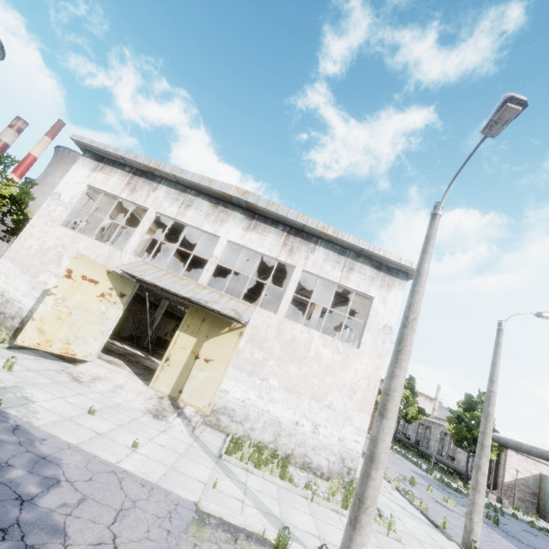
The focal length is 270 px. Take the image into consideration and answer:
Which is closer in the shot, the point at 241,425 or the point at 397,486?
the point at 241,425

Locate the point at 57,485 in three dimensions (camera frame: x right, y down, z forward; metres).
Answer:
(-3.74, 3.63, 4.73)

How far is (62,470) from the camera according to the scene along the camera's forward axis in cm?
514

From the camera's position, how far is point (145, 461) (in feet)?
22.0

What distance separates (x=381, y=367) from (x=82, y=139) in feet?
62.6

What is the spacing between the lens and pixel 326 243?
14133 mm

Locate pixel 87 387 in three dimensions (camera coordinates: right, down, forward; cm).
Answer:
(-679, 409, 995)

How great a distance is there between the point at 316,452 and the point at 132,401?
24.6 ft

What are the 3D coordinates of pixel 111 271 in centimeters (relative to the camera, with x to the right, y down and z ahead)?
(-719, -13, 1207)

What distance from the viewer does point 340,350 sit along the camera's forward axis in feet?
41.1

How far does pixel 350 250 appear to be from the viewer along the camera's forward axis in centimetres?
1415

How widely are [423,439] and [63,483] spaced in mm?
49204

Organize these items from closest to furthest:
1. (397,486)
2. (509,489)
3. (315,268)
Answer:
1. (315,268)
2. (397,486)
3. (509,489)

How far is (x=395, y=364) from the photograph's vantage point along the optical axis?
6270 mm

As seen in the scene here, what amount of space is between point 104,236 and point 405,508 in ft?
73.9

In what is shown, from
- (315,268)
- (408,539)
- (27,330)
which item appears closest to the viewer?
(408,539)

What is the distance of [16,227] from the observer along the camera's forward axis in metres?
20.2

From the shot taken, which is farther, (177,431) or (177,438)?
(177,431)

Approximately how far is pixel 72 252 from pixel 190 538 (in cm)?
1330

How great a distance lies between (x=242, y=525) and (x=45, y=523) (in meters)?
3.60

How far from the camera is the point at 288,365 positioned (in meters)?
12.2

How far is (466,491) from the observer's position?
24.2 metres
